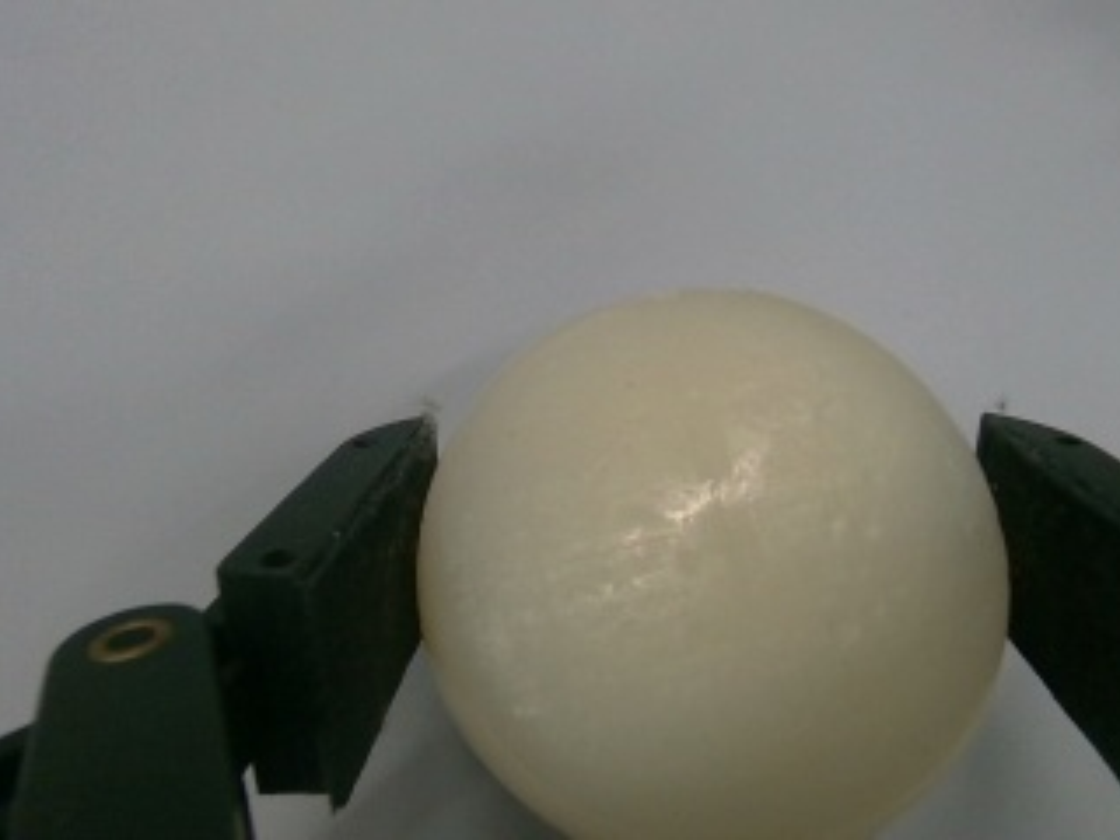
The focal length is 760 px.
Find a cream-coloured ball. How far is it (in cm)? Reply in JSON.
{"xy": [715, 565], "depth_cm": 6.9}
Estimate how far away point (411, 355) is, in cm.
12.9
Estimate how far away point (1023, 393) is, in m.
0.13
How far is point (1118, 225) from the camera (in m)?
0.15
